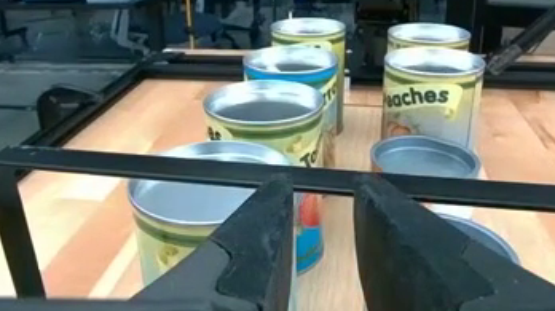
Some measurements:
Fingertips: closer than 100 millimeters to the can tops? Yes or no?
Answer:
no
